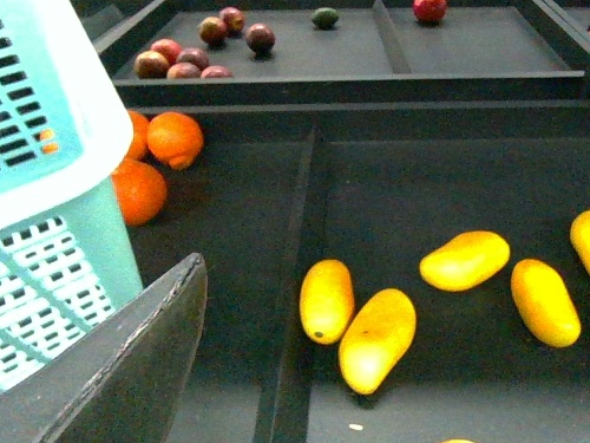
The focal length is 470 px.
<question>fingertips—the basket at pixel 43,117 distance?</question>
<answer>442 millimetres</answer>
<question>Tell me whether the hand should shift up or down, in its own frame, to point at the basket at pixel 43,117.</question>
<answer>down</answer>
